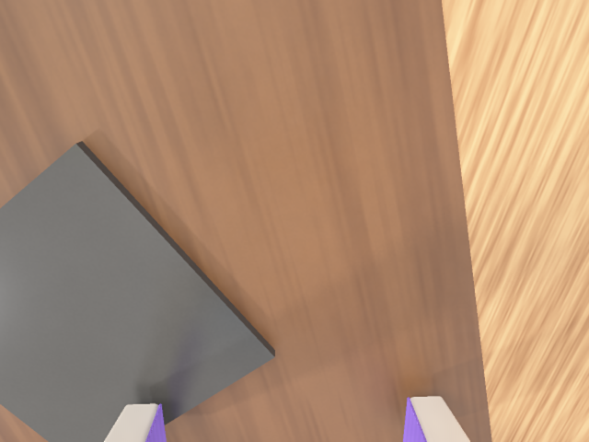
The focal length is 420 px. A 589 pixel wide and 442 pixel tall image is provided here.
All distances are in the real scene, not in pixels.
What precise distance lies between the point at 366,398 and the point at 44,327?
9.4 cm

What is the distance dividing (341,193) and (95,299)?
0.231 ft

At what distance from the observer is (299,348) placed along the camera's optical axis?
122 millimetres

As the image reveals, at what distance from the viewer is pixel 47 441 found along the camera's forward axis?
0.442 feet

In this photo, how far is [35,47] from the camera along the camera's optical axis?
0.093 meters

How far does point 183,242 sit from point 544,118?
0.093 meters

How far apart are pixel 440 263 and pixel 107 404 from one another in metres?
0.104

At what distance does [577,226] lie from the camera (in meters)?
0.109

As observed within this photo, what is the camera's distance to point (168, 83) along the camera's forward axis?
0.315 ft

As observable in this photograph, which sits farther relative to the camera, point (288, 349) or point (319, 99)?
point (288, 349)

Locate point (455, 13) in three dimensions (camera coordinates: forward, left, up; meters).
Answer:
(0.091, -0.034, 0.045)

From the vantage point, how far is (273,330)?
0.393 ft

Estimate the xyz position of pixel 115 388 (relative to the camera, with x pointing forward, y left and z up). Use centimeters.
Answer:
(12.3, 5.2, -4.8)

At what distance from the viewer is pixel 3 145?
101 mm

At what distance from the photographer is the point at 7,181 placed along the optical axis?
10.4 centimetres

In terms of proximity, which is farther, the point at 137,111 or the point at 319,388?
the point at 319,388

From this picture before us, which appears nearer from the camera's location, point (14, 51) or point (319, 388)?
point (14, 51)
